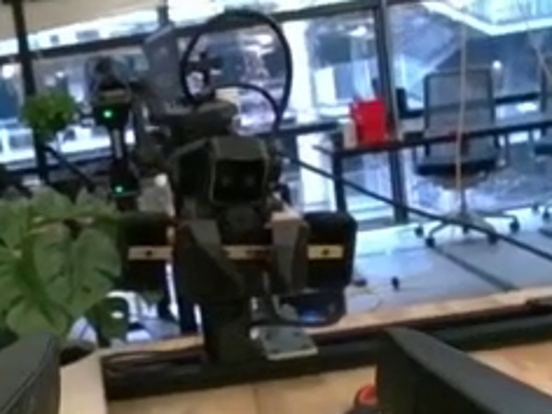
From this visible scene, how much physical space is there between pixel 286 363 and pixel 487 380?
0.688 m

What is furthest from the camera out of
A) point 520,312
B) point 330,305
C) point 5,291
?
point 520,312

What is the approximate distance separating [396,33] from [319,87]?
1.713 ft

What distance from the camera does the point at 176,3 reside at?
4.351m

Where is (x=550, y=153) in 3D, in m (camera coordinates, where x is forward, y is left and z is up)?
(4.646, -1.545, 0.301)

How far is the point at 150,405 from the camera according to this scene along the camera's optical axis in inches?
28.58

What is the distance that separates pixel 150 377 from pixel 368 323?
0.249 meters

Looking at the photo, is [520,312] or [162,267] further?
[520,312]

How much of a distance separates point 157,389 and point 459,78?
4.092 meters

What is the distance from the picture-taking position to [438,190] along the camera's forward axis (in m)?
4.585

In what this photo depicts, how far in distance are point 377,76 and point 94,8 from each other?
1.656 meters

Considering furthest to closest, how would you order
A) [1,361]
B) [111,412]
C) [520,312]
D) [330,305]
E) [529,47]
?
[529,47]
[520,312]
[111,412]
[330,305]
[1,361]

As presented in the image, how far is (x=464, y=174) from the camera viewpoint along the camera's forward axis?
460.3cm

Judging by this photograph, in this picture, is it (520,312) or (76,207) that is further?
(520,312)

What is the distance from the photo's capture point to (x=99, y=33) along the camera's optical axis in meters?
4.246

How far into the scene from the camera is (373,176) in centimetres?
452.0

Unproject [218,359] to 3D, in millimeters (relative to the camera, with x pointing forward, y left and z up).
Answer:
(762, 59, -153)

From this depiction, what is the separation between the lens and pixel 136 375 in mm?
756

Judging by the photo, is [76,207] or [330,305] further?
[330,305]

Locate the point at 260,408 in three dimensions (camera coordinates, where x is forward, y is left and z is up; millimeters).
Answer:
(694, 16, -184)

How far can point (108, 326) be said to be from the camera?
59.1 cm

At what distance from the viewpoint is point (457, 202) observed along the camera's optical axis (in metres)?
4.581
